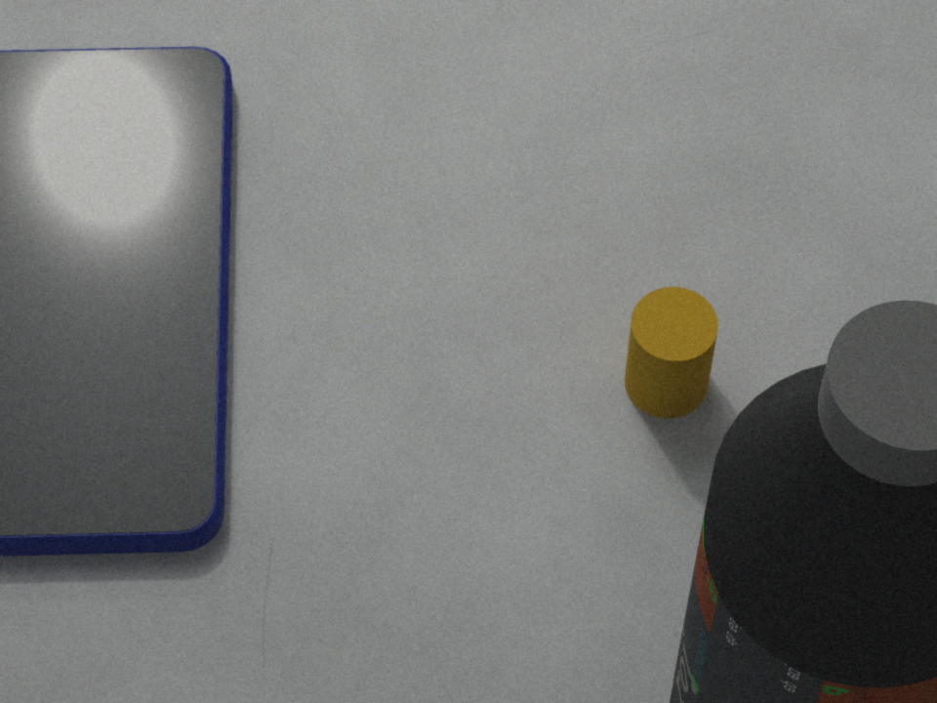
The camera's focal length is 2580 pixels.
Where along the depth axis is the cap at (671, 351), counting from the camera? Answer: Relative to the camera, the cap at (671, 351) sits at a depth of 0.597 m.
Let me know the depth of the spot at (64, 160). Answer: From the look of it, the spot at (64, 160) is 0.647 m from the camera.
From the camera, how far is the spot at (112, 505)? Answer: The z-distance from the camera to the spot at (112, 505) is 0.598 m.
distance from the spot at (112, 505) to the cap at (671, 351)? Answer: The spot at (112, 505) and the cap at (671, 351) sit about 0.134 m from each other.
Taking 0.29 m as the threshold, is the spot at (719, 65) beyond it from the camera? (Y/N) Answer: Y
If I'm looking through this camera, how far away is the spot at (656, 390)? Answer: The camera sees the spot at (656, 390) at a depth of 0.609 m.
